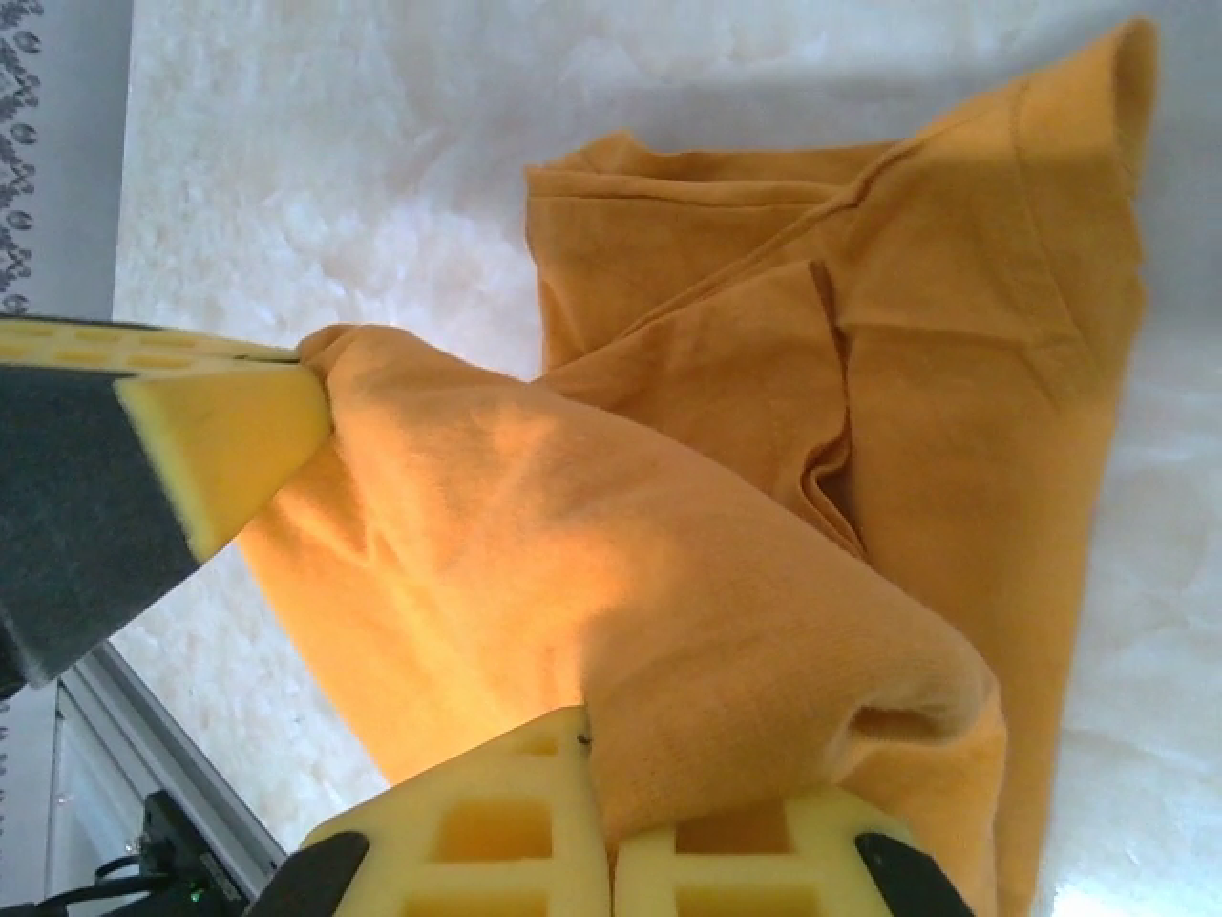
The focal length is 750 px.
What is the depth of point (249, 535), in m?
0.17
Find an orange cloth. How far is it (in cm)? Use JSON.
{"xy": [799, 463], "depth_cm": 19.0}
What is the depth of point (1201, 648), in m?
0.15
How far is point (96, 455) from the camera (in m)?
0.12
